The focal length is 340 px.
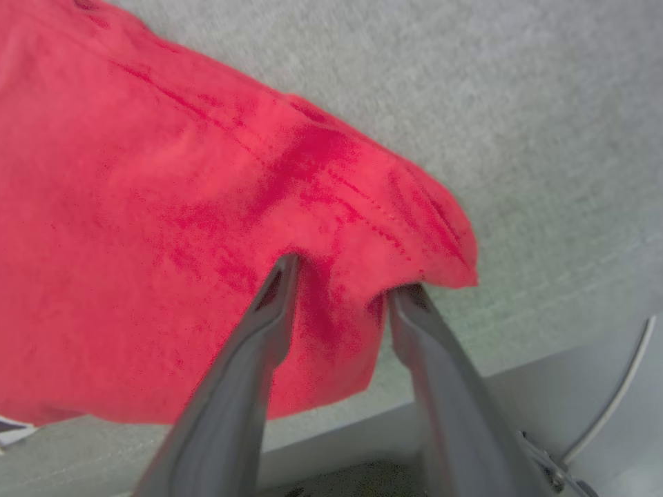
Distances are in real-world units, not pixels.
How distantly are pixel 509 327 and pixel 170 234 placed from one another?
0.126 m

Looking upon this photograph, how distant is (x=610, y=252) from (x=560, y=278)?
16 mm

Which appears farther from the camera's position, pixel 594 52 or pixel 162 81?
pixel 162 81

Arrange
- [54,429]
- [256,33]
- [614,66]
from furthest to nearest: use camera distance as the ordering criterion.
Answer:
[54,429], [256,33], [614,66]

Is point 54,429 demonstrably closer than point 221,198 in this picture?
No

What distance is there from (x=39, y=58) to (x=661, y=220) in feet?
0.759

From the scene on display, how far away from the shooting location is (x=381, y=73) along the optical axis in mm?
103

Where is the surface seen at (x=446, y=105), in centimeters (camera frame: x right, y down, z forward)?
(3.5, -4.3, 10.0)

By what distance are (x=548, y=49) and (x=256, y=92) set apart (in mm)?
89

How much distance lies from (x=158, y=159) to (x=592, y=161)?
14.2 cm

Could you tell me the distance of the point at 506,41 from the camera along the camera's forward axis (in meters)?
0.093

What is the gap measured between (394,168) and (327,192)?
0.023 metres

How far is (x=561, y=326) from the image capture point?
0.350 ft

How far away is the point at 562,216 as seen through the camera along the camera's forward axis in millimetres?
98

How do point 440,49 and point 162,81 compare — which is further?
point 162,81

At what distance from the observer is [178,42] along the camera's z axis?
12.1cm

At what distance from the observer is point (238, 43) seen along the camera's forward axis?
0.371 feet

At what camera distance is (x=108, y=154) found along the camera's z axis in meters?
0.129

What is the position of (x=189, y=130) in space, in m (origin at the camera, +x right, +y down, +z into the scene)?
(-0.051, -0.042, 0.120)

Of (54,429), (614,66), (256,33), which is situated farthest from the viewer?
(54,429)

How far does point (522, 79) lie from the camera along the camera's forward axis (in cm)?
9.4

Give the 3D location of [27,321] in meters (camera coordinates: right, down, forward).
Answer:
(-0.141, 0.034, 0.154)

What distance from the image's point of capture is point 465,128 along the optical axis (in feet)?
0.328
